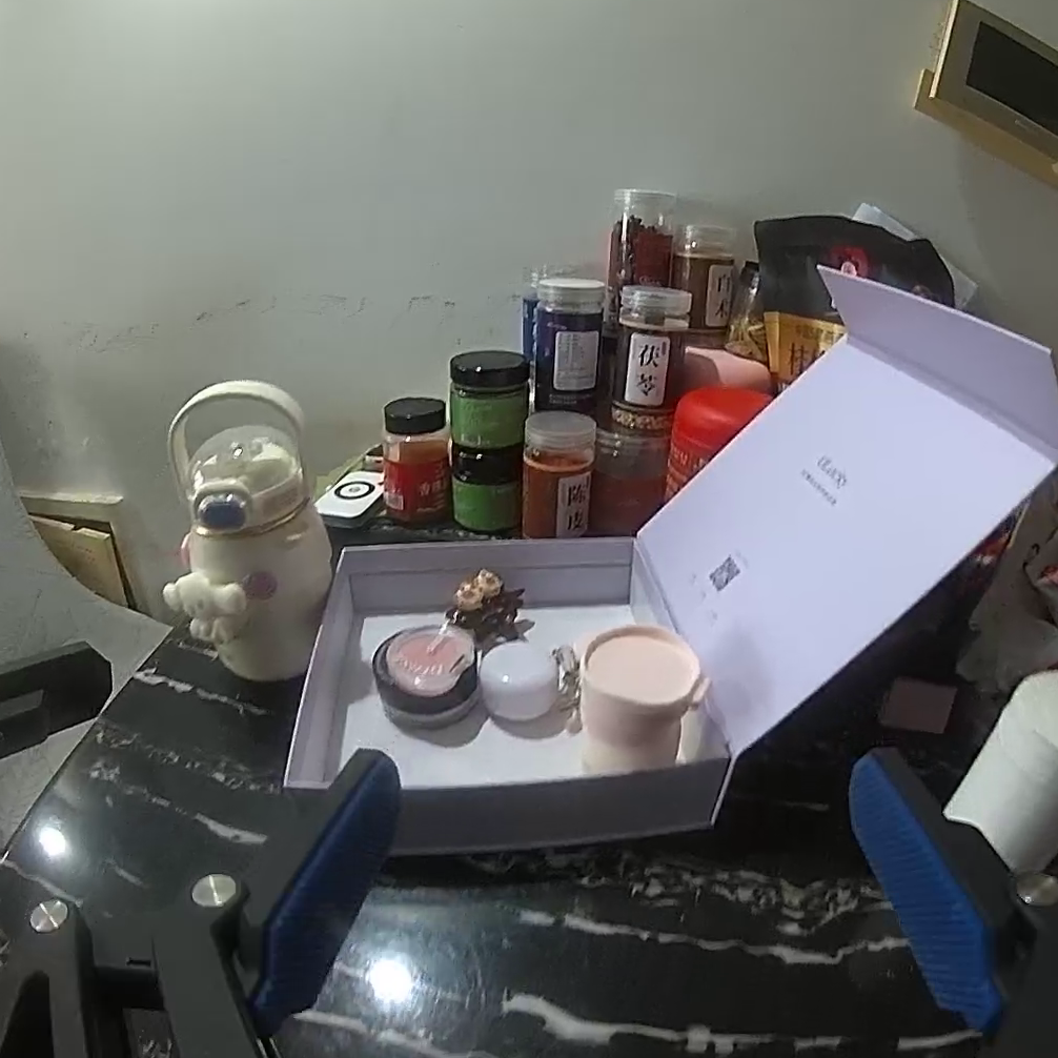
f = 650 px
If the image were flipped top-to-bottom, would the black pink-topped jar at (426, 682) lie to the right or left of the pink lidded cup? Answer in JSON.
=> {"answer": "left"}
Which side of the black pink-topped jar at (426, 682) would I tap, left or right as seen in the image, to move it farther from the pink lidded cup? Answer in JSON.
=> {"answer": "right"}
